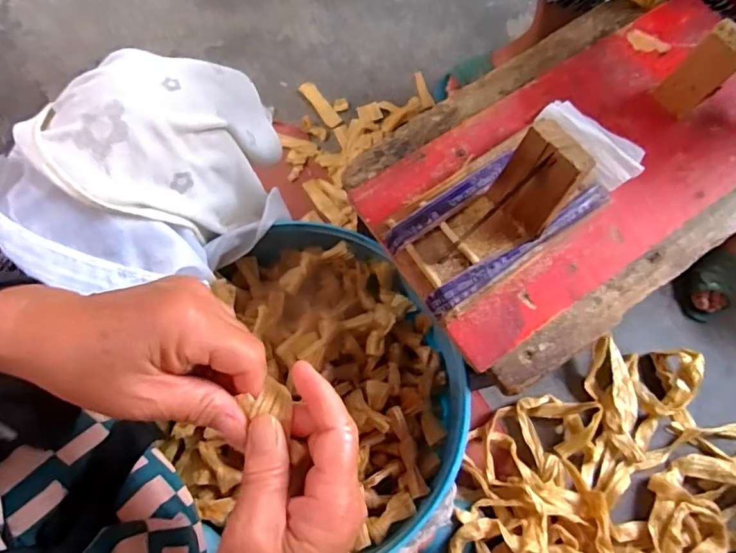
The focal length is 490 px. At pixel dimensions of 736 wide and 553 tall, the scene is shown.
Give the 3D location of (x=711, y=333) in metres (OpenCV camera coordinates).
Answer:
(0.570, 0.094, 0.816)

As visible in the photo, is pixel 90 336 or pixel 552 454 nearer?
pixel 90 336

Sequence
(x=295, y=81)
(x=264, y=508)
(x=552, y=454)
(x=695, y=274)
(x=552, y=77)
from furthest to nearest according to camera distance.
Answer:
1. (x=295, y=81)
2. (x=695, y=274)
3. (x=552, y=454)
4. (x=552, y=77)
5. (x=264, y=508)

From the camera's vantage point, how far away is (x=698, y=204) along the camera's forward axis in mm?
392

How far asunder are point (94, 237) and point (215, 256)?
0.103 m

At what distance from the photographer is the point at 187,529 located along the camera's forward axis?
325mm

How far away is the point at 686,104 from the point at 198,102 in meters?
0.398

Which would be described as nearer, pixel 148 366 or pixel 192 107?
pixel 148 366

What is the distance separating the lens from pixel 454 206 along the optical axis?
35.6 cm

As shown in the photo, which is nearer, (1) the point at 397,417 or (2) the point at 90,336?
(2) the point at 90,336

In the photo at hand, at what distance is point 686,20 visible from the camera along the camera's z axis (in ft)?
1.455

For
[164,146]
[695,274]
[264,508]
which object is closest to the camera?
[264,508]

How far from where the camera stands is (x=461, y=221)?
0.359 m

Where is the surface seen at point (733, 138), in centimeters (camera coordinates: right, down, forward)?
(30.7, -11.6, 41.4)

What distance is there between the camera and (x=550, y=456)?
71.6 cm

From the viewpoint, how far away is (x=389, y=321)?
1.501ft

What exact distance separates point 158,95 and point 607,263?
0.367 metres

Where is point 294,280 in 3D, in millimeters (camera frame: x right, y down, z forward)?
(-70, 4, 467)

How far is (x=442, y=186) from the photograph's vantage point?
36.6 centimetres

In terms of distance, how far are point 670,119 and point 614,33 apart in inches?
3.77

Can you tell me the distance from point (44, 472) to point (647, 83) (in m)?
0.536

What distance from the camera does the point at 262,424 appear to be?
0.255 metres

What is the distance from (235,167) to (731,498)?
0.840m
